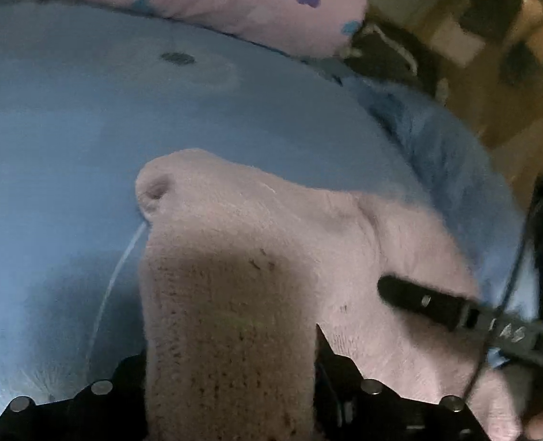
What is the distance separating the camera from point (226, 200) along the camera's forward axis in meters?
0.114

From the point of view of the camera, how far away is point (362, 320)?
15.8cm

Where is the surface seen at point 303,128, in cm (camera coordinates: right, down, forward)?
(4.0, -11.1, 34.0)

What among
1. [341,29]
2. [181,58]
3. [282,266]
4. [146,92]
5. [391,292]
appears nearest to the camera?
[282,266]

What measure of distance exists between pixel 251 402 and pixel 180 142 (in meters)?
0.196

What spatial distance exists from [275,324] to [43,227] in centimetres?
13.2

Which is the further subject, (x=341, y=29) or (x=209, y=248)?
(x=341, y=29)

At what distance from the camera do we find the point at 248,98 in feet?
1.062

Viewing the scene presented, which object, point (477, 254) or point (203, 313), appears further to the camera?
point (477, 254)

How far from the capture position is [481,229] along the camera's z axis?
0.392m

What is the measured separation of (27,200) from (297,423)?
0.574ft

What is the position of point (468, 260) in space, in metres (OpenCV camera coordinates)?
(0.294, 0.049, 0.360)

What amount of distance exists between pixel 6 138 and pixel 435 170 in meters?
0.591

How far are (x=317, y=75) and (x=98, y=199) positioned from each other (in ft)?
1.713

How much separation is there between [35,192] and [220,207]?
0.394ft

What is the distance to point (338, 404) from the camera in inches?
2.78

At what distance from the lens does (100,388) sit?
0.211 ft

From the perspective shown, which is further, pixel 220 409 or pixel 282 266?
pixel 282 266

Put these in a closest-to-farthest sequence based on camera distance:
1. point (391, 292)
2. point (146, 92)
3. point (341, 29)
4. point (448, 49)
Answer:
point (391, 292) < point (146, 92) < point (341, 29) < point (448, 49)

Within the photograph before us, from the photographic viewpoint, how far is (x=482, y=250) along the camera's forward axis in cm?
36.8

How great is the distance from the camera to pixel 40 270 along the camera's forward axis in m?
0.110

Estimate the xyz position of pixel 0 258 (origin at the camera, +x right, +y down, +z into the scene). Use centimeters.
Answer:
(-13.6, 1.4, 9.9)

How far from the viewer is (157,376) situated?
0.229 feet
